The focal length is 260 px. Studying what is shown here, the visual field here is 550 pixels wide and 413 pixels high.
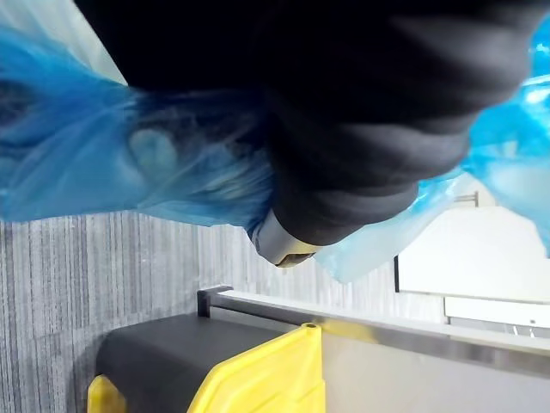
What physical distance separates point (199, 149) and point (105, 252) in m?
0.641

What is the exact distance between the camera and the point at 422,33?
37 millimetres

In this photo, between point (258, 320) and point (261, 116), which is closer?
point (261, 116)

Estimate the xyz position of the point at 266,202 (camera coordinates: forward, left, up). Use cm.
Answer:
(10.6, 0.6, 0.5)

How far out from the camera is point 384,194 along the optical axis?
6.8 cm

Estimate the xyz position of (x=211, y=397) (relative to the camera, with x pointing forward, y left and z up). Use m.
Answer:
(0.318, 0.085, -0.224)

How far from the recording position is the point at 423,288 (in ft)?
7.348

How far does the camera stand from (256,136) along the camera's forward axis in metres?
0.090

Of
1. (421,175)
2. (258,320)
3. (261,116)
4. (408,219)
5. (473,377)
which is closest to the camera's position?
(421,175)

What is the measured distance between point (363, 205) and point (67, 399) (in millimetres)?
771

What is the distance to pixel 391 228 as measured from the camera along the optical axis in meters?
0.143

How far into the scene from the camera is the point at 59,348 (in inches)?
20.92

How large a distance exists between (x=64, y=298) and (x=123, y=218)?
202mm

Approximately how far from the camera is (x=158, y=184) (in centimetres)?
10.8

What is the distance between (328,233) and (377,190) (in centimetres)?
2.4

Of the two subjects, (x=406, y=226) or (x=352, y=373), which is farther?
(x=352, y=373)

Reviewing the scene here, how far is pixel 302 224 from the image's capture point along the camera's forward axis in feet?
0.284

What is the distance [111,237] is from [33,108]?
23.84 inches

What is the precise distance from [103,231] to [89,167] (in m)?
0.598

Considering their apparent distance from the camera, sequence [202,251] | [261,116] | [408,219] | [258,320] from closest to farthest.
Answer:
[261,116]
[408,219]
[258,320]
[202,251]

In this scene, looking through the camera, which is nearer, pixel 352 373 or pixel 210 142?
pixel 210 142

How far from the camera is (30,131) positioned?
0.333 feet

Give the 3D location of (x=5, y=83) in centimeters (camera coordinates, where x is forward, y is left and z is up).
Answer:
(8.9, 9.7, 4.6)
